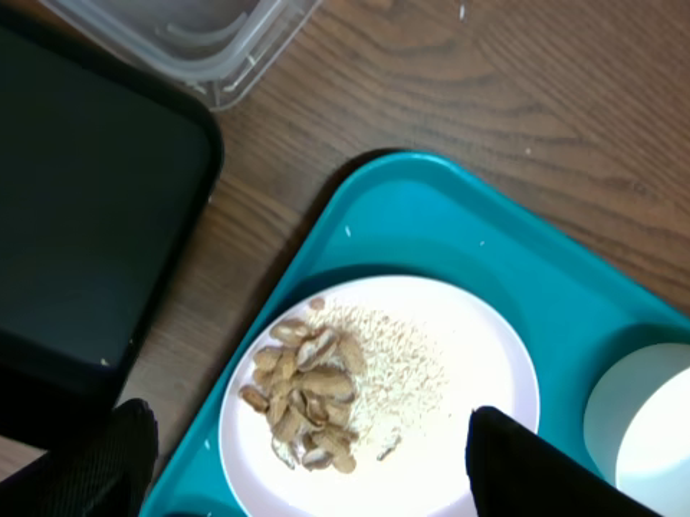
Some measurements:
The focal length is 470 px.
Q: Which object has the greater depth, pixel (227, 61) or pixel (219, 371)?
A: I think pixel (219, 371).
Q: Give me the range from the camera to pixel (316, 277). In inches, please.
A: I'd estimate 10.3 in.
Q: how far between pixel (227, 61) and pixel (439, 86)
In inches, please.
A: Straight line: 4.4 in.
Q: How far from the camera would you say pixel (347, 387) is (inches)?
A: Looks like 10.0 in.
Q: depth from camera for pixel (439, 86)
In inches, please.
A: 10.0 in or so.
